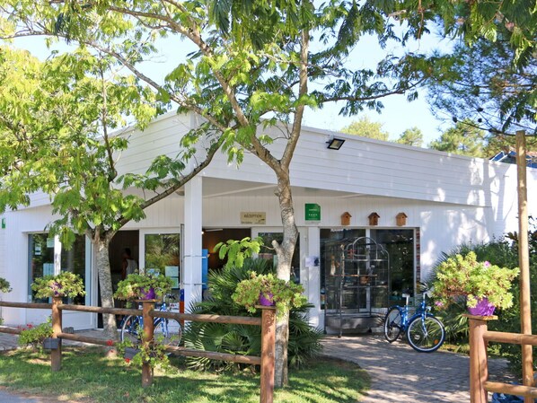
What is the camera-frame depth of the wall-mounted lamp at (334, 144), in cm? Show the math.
Edges: (326, 142), (344, 142)
Real size across the line of sight ≈ 32.6 cm
Apparent size = 344 − 326 = 18 px
Focal length ≈ 630 px
Depth = focal length × real size / apparent size = 630 × 32.6 / 18 = 1141.0 cm
